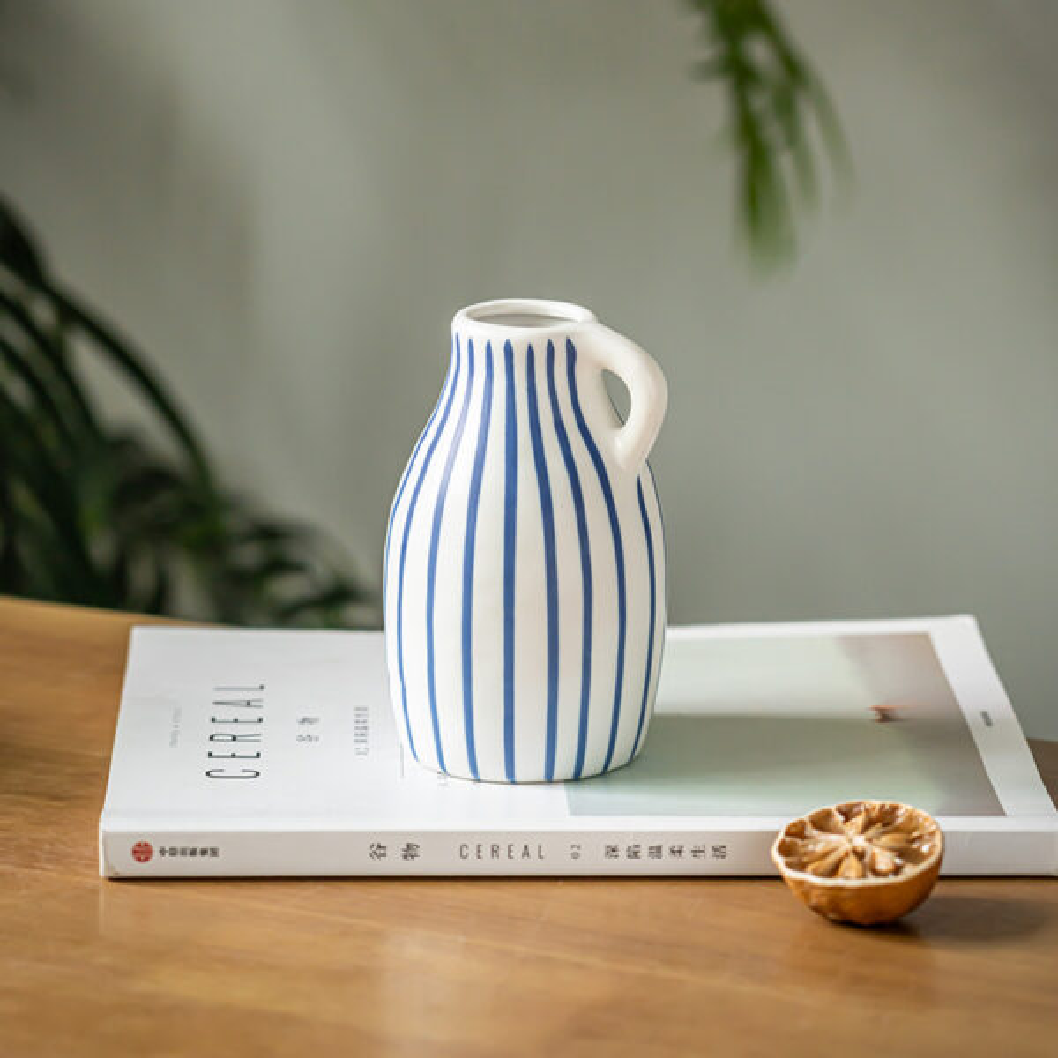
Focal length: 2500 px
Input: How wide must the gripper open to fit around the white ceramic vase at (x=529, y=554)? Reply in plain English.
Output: Somewhere near 7 centimetres.
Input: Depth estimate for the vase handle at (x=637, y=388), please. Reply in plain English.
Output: The depth is 64 centimetres.
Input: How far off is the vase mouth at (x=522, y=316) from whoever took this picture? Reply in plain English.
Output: Somewhere near 67 centimetres.
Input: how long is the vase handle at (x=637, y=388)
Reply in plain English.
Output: Probably 4 centimetres.
